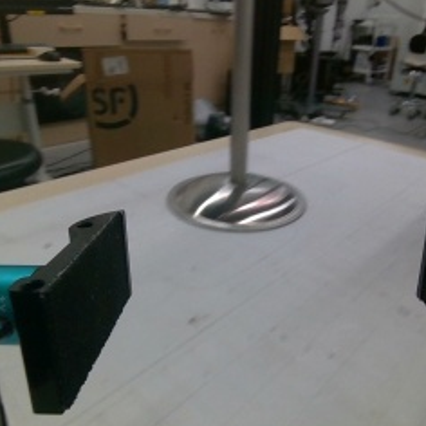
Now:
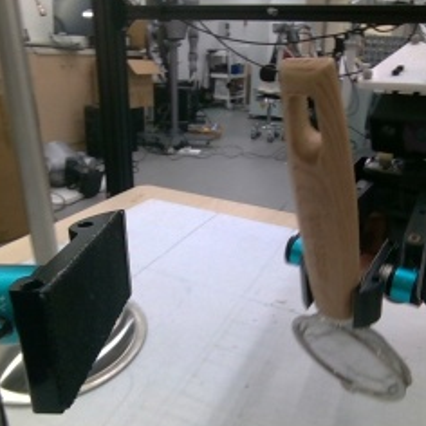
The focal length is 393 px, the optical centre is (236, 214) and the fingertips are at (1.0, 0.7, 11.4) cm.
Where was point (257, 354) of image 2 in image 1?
[405, 235]
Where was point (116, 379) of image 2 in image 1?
[284, 227]
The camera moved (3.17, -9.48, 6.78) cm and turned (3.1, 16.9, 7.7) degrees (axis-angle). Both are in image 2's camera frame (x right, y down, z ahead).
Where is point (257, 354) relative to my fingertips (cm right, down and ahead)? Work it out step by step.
Match in image 1: (405, 235)
Lens distortion: small
Corrected for the turn = (405, 235) rotated by (-3.1, -16.9, -7.7) degrees = (283, 240)
Disparity in y = 240 - 354 = -114 px
Pixels from centre = 240 - 214 = 26 px
Depth = (focal length × move down - pixels from centre × move ahead) / disparity = (393 × (-9.48) - 26 × 6.78) / (-114) = (-3725.64 - 176.28) / (-114) = -3901.92 / (-114) = 34.2 cm
Right of the camera = (x - centre x) × depth / focal length = (257 - 236) × 34.2 / 393 = 1.8 cm
Down from the camera = (y - centre y) × depth / focal length = (354 - 214) × 34.2 / 393 = 12.2 cm
From the fingertips = (right, down, depth) - fingertips = (1.8, 12.2, 34.2) - (1.0, 0.7, 11.4) = (0.8, 11.5, 22.8) cm
Would closing now pinch that exact spot? no
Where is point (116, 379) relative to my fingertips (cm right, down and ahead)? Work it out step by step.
Match in image 1: (284, 227)
Lens distortion: small
Corrected for the turn = (284, 227) rotated by (-3.1, -16.9, -7.7) degrees = (170, 250)
Disparity in y = 250 - 379 = -129 px
Pixels from centre = 250 - 214 = 36 px
Depth = (focal length × move down - pixels from centre × move ahead) / disparity = (393 × (-9.48) - 36 × 6.78) / (-129) = (-3725.64 - 244.08) / (-129) = -3969.72 / (-129) = 30.8 cm
Right of the camera = (x - centre x) × depth / focal length = (116 - 236) × 30.8 / 393 = -9.4 cm
Down from the camera = (y - centre y) × depth / focal length = (379 - 214) × 30.8 / 393 = 12.9 cm
From the fingertips = (right, down, depth) - fingertips = (-9.4, 12.9, 30.8) - (1.0, 0.7, 11.4) = (-10.4, 12.2, 19.4) cm
Would closing now pinch that exact spot? no
